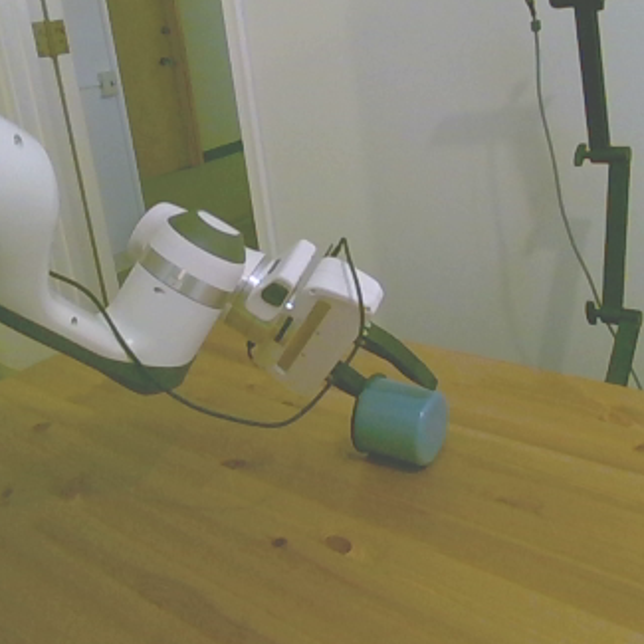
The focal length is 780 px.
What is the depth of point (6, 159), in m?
0.553
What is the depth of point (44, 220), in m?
0.586
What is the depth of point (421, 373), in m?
0.801
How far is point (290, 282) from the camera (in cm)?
76.4
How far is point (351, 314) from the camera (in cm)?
77.4
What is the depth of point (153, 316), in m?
0.714
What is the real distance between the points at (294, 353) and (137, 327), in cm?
20.4
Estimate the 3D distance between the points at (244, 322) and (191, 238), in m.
0.137
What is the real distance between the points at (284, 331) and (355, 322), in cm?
8.2
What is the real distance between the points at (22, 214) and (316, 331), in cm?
35.1
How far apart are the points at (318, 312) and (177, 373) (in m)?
0.156
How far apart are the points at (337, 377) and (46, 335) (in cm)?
33.4
